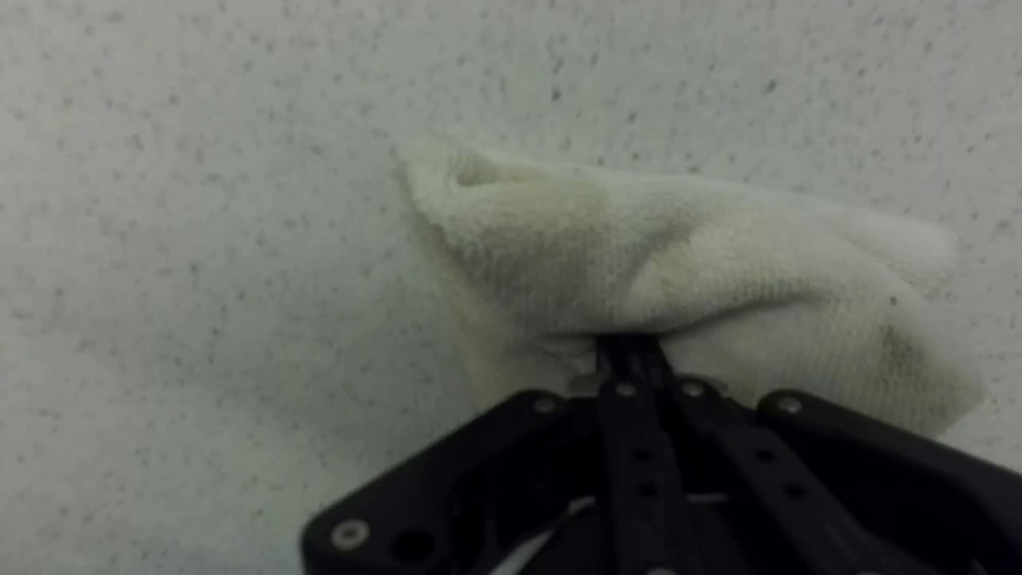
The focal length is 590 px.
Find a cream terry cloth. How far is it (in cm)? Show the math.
Pixel: (778, 282)
Endpoints: (437, 270), (926, 300)
Apparent size = sqrt((926 - 437)^2 + (300 - 270)^2) = 490 px
True size ≈ 12.7 cm
Depth = focal length * true size / apparent size = 590 * 12.7 / 490 = 15.3 cm
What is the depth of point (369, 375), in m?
0.173
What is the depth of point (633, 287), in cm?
14.7
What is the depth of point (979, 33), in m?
0.150
